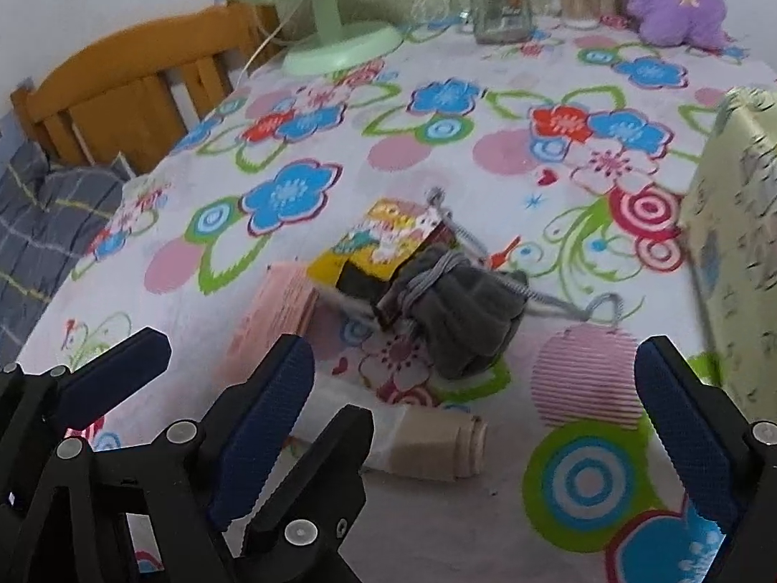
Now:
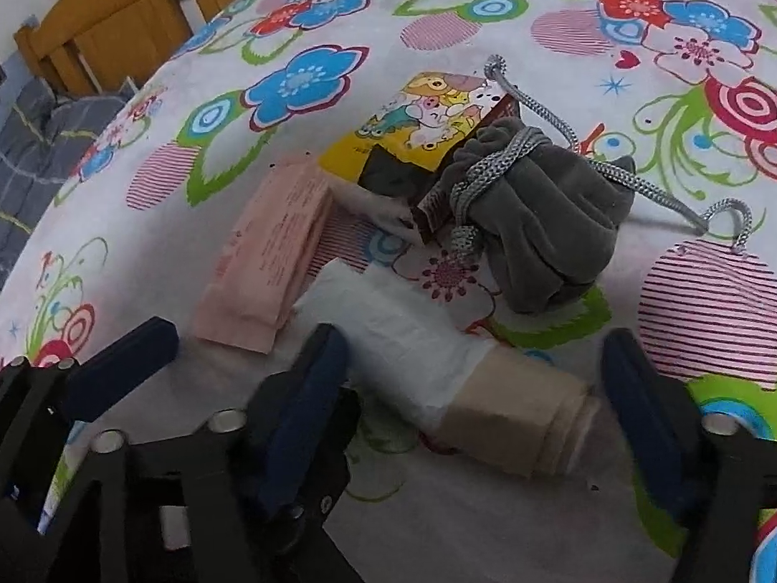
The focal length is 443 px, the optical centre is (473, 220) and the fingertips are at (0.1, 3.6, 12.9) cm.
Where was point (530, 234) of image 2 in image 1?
[449, 326]
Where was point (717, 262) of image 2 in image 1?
[595, 340]
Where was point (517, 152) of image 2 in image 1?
[441, 270]
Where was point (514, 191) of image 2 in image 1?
[438, 297]
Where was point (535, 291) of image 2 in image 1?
[453, 364]
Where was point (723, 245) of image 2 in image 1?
[603, 327]
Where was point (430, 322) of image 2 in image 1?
[384, 385]
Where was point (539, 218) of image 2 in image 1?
[455, 316]
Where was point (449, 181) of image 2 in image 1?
[397, 289]
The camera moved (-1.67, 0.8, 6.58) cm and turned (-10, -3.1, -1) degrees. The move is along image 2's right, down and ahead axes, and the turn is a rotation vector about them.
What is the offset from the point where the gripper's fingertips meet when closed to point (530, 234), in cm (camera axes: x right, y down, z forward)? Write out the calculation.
Same point in image 1: (449, 326)
Lens distortion: small
With the camera's turn undone = (449, 326) rotated by (10, 3.1, 1) degrees = (472, 246)
Disparity in x = 472 - 530 = -58 px
Pixels from centre = 472 - 473 = -1 px
Depth = (focal length × move right - pixels from centre × move ahead) / disparity = (443 × (-1.67) - (-1) × 6.58) / (-58) = (-739.81 - (-6.58)) / (-58) = -733.23 / (-58) = 12.6 cm
Right of the camera = (x - centre x) × depth / focal length = (530 - 473) × 12.6 / 443 = 1.6 cm
Down from the camera = (y - centre y) × depth / focal length = (234 - 220) × 12.6 / 443 = 0.4 cm
From the fingertips = (right, down, depth) - fingertips = (1.6, 0.4, 12.6) - (0.1, 3.6, 12.9) = (1.5, -3.2, -0.3) cm
Between the fingers? no
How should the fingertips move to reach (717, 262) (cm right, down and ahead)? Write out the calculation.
Same point in image 1: (595, 340)
Lens distortion: too large to triangulate
Depth ≈ 13.6 cm
Right of the camera ≈ 8.4 cm
Down from the camera ≈ 1.4 cm
From the fingertips = (right, down, depth) - fingertips = (8.4, 1.4, 13.6) - (0.1, 3.6, 12.9) = (8.3, -2.2, 0.7) cm
Between the fingers? no
